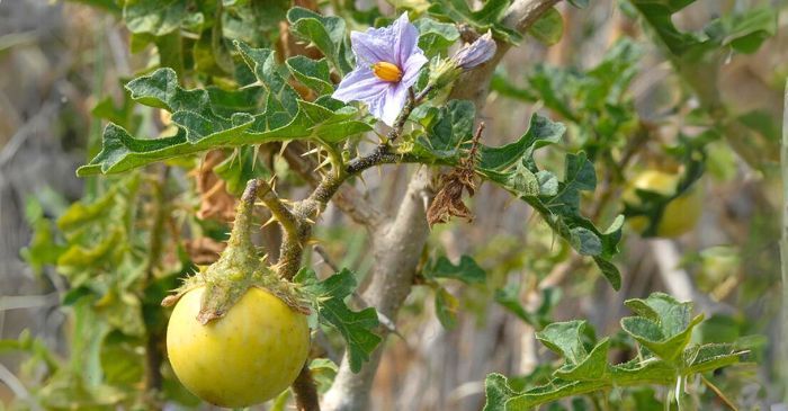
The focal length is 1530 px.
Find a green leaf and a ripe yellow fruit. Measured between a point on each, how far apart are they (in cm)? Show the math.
Green leaf: pixel (222, 118), depth ≈ 33.3 cm
Ripe yellow fruit: pixel (672, 211), depth ≈ 52.4 cm
Offset in the image plane ≈ 13.4 cm
Depth offset = 52.4 - 33.3 = 19.1 cm
Straight-line distance = √(offset in the image plane² + depth offset²) = √(13.4² + 19.1²) = 23.3 cm
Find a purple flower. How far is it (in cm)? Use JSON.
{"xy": [383, 69], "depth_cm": 32.9}
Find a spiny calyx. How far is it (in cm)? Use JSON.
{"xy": [238, 271], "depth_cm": 32.5}
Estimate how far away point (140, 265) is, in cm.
49.5
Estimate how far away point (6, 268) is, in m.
0.68
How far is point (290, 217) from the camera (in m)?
0.33
